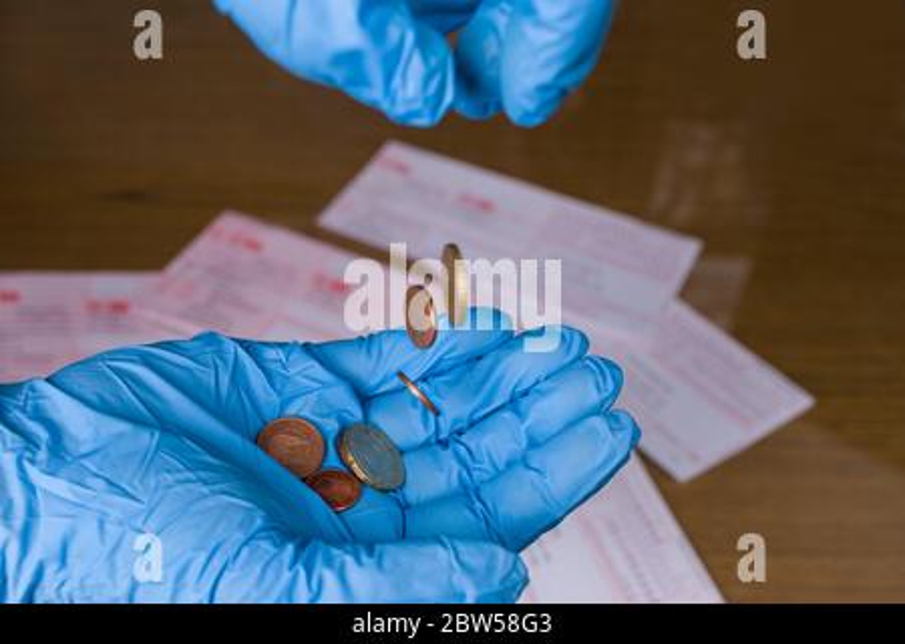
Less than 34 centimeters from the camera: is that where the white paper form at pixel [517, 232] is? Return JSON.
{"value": false}
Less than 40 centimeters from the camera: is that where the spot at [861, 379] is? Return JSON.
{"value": false}
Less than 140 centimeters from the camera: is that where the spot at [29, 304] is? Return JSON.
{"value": true}
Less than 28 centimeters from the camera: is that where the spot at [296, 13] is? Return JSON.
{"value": false}
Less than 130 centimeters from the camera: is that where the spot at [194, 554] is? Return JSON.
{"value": true}
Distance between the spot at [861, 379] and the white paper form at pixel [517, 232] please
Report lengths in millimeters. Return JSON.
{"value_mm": 183}
